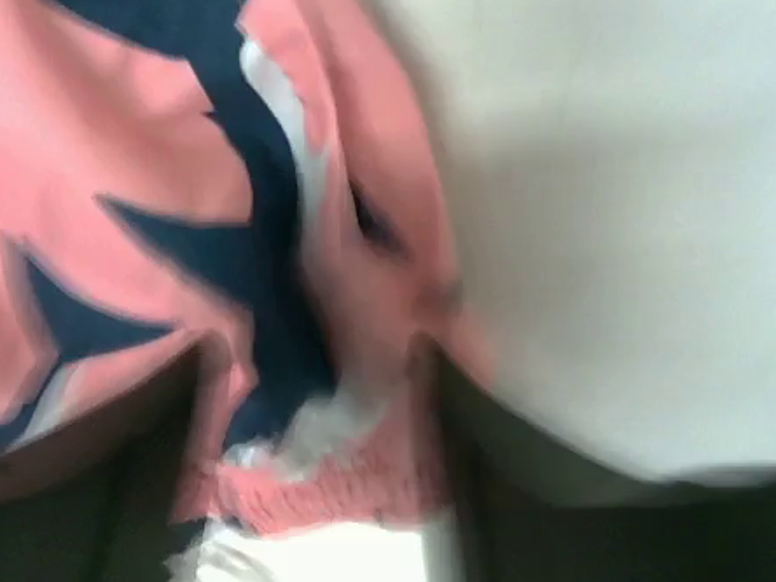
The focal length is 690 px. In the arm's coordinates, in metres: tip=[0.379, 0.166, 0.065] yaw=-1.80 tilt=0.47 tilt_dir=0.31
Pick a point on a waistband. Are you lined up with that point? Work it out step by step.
Waistband: at (329, 476)
Where the gripper would land: (334, 308)
Offset right in the image: about 0.001 m
Offset up in the image: about -0.047 m
Image right, in the arm's axes = (cos(yaw), sin(yaw)) = (cos(-1.80), sin(-1.80)) = (-0.227, -0.974)
Image up, in the arm's axes = (-sin(yaw), cos(yaw)) = (0.974, -0.227)
Move = offset right * image right + offset up * image up = 0.001 * (-0.227, -0.974) + (-0.047) * (0.974, -0.227) = (-0.046, 0.010) m
Target = tip + move = (0.379, 0.166) + (-0.046, 0.010) = (0.333, 0.176) m
Length of the move = sqrt((-0.046)^2 + 0.010^2) = 0.047 m
Lined up (within 0.02 m)? 0.047 >= 0.02, so no
